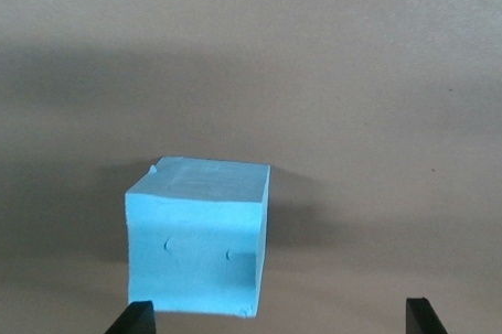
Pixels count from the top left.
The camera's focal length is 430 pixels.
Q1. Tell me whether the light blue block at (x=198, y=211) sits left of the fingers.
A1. Yes.

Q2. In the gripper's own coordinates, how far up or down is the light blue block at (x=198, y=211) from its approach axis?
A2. Up by 0.034 meters.

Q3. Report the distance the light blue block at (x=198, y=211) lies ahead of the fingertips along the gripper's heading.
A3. 0.016 meters.

